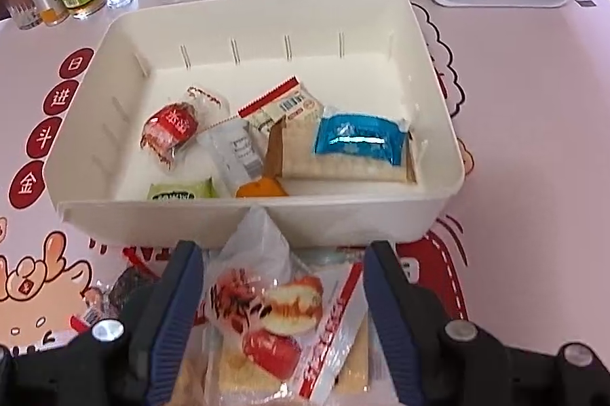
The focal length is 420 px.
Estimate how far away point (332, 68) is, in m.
0.446
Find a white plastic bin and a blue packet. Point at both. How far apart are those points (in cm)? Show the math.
White plastic bin: at (354, 44), depth: about 44.3 cm
Blue packet: at (369, 136), depth: about 33.1 cm
Difference across the image: about 10.3 cm
Depth difference = 44.3 - 33.1 = 11.2 cm
Distance = sqrt(difference across the image^2 + depth difference^2) = sqrt(10.3^2 + 11.2^2) = 15.2 cm
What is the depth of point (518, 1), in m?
0.488
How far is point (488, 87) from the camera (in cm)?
40.9
